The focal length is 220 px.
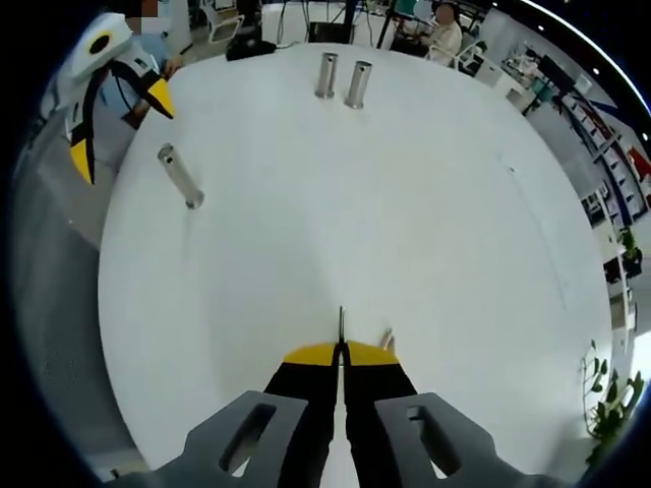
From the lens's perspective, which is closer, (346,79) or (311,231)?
(311,231)

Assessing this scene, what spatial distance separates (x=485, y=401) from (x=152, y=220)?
1.173 feet

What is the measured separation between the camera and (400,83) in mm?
300

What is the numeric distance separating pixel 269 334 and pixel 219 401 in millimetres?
67

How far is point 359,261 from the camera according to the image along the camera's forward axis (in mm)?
161

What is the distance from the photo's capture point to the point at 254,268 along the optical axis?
0.146 metres

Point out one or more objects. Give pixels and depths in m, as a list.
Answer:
- cotter pin (341, 323): 0.142 m

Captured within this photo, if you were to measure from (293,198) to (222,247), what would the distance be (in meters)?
0.070

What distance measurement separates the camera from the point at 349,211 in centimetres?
17.5

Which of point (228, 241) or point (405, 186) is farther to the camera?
point (405, 186)

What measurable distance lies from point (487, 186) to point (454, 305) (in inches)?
6.99

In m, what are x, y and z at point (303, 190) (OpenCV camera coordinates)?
(-0.028, -0.049, 0.176)

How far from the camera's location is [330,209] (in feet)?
0.568

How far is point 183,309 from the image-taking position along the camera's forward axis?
12.5cm

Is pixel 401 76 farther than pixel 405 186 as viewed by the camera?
Yes

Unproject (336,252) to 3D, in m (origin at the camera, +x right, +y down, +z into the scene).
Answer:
(0.000, 0.003, 0.160)

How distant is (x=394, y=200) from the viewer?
18.7cm

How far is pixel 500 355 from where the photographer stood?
0.482ft
